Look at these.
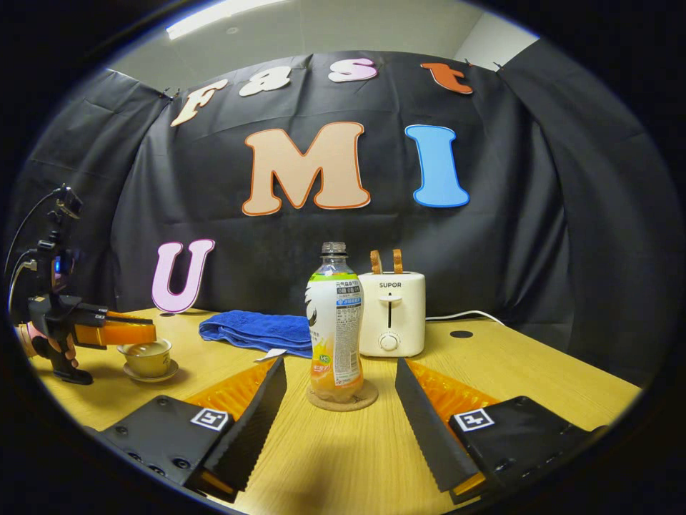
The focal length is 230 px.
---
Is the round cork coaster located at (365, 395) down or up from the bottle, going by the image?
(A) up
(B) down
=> (B) down
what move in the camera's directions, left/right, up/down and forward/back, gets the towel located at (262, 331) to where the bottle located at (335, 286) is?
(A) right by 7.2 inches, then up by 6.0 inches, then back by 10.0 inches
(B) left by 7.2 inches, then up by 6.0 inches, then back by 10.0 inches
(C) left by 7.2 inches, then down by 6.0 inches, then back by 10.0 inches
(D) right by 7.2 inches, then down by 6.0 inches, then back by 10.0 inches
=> (A) right by 7.2 inches, then up by 6.0 inches, then back by 10.0 inches
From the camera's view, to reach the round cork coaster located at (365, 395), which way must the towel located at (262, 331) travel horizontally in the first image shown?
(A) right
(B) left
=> (A) right
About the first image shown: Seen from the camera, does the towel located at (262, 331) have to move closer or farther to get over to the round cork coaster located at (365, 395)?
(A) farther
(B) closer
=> (B) closer
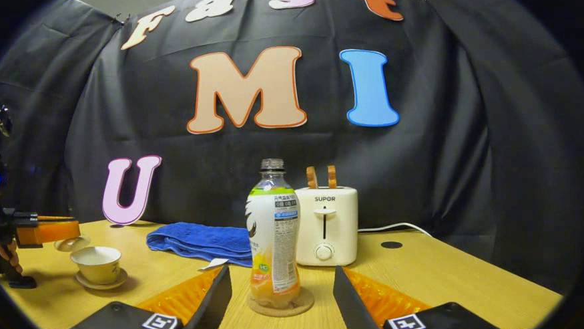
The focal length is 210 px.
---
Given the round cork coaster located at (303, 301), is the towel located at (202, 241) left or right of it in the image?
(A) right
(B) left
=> (B) left
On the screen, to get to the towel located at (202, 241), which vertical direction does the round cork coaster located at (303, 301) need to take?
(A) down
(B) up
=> (B) up
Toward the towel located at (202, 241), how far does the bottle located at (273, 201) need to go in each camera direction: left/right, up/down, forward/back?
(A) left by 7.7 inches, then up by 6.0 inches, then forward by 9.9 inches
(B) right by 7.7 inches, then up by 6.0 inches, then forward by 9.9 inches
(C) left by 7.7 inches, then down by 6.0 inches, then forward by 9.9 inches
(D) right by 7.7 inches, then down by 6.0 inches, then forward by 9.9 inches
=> (C) left by 7.7 inches, then down by 6.0 inches, then forward by 9.9 inches
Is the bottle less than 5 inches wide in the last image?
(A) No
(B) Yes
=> (B) Yes
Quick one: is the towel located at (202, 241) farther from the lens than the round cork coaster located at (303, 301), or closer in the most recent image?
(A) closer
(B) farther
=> (B) farther
